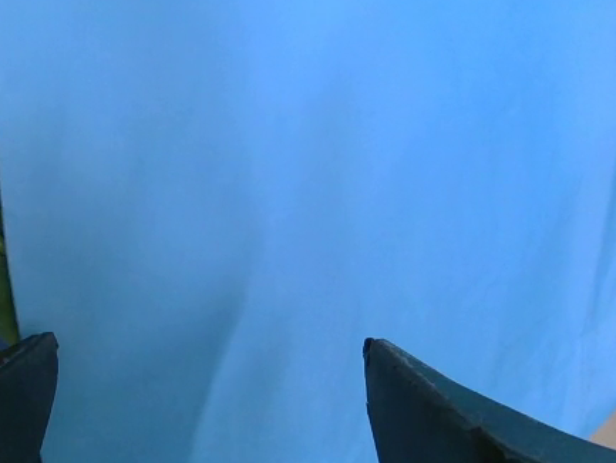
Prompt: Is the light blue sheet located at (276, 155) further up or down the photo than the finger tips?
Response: Up.

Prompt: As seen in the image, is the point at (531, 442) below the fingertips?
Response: Yes.

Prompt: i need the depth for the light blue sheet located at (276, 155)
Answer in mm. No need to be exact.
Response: About 200 mm.

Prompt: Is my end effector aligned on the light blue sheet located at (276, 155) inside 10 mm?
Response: No.

